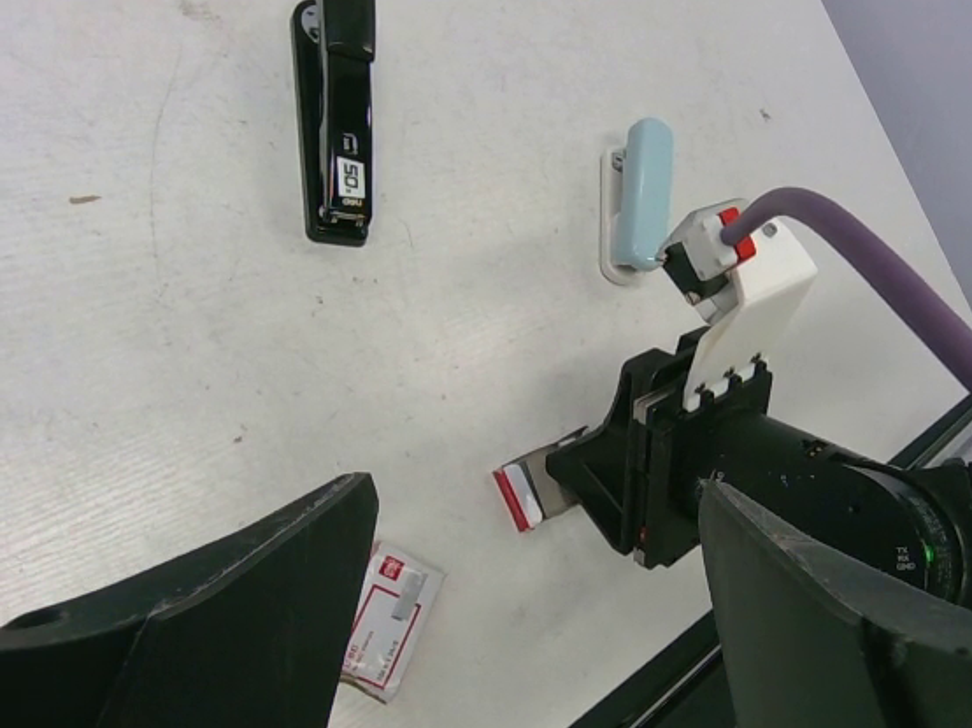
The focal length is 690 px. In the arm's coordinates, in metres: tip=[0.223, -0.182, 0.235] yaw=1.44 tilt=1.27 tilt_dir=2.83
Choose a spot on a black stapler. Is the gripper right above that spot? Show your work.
Black stapler: at (334, 23)
Spot straight below the gripper: (317, 577)
Error right in the image ≈ -0.039 m (measured parallel to the ground, though from here the point appears right of the landing spot)
Error up in the image ≈ 0.264 m
Image right, in the arm's axes = (cos(yaw), sin(yaw)) = (cos(1.44), sin(1.44)) = (0.130, 0.991)
Image up, in the arm's axes = (-sin(yaw), cos(yaw)) = (-0.991, 0.130)
Move = error right × image right + error up × image up = -0.039 × (0.130, 0.991) + 0.264 × (-0.991, 0.130) = (-0.267, -0.004) m
Target = tip + move = (0.223, -0.182) + (-0.267, -0.004) = (-0.044, -0.186) m
Distance to move = √((-0.267)² + (-0.004)²) = 0.267 m
Lined up (within 0.02 m)? 0.267 ≥ 0.02, so no
